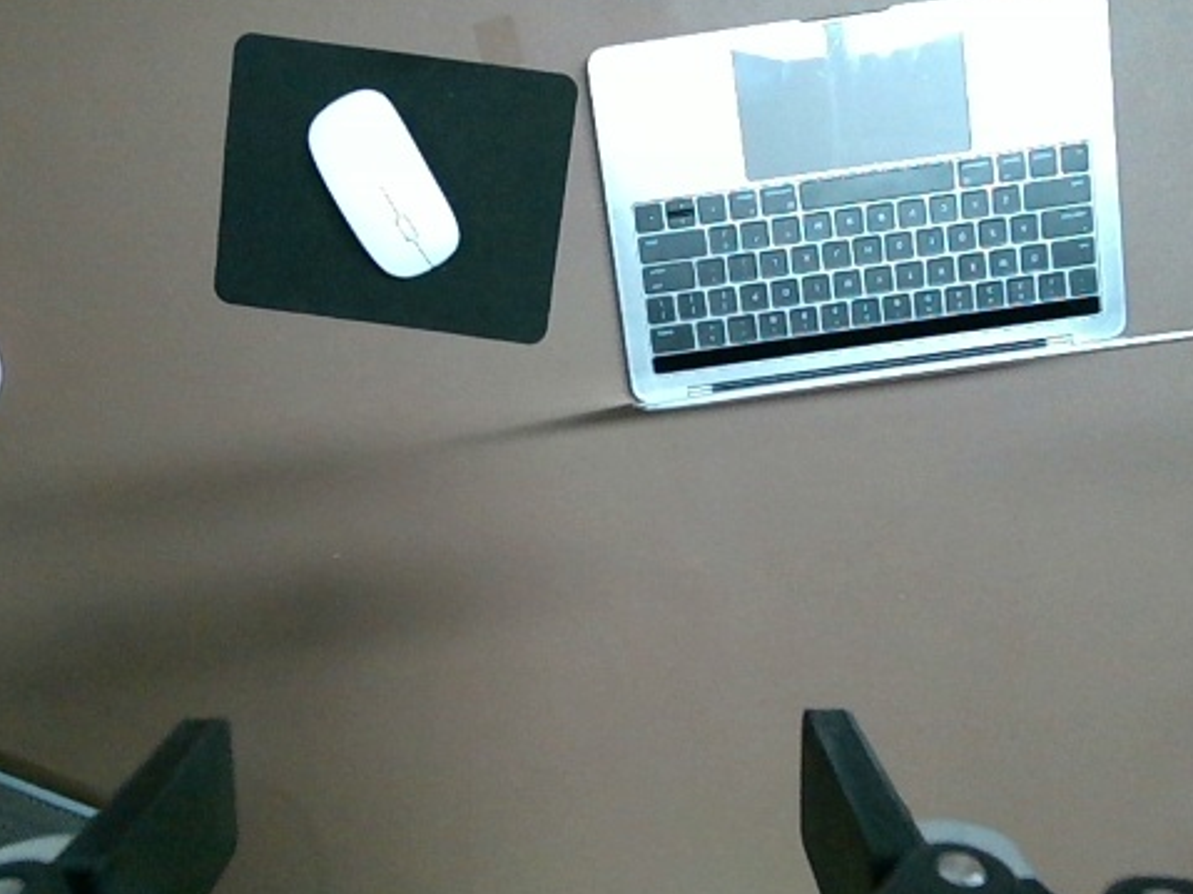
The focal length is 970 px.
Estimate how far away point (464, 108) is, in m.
0.573
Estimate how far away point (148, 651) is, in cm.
62.6
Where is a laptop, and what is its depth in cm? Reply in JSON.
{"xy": [865, 197], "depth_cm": 57.1}
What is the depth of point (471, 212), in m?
0.583
